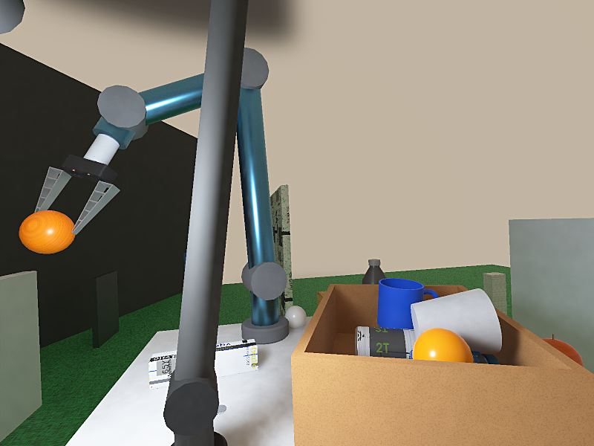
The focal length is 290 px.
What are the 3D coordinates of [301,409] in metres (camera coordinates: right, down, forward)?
(0.005, 0.217, 0.343)

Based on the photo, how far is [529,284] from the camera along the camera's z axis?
3.067 feet

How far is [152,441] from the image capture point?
1.254ft

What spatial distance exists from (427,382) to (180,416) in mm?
254

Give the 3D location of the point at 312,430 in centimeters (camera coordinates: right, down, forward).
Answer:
(1.8, 24.0, 34.0)

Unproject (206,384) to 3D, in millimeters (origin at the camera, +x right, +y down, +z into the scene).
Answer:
(-91, 163, 296)

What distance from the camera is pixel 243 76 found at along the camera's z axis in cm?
66.6

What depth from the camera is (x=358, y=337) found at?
1.703 ft

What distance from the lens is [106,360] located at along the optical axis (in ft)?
7.31

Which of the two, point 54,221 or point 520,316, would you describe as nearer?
point 54,221

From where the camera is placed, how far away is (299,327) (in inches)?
29.90

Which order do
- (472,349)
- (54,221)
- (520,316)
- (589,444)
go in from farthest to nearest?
(520,316), (54,221), (472,349), (589,444)

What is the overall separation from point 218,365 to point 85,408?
1.71 m

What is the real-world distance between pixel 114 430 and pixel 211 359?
9.15 inches

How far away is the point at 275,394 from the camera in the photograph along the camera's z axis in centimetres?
47.6

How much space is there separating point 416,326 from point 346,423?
0.583ft

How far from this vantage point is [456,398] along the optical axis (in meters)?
0.30

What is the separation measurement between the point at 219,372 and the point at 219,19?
542 mm

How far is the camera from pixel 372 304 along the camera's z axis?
0.70m

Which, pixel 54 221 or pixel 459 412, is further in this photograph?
pixel 54 221

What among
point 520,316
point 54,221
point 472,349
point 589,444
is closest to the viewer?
point 589,444

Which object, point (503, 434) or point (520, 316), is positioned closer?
point (503, 434)

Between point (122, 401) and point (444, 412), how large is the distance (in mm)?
474
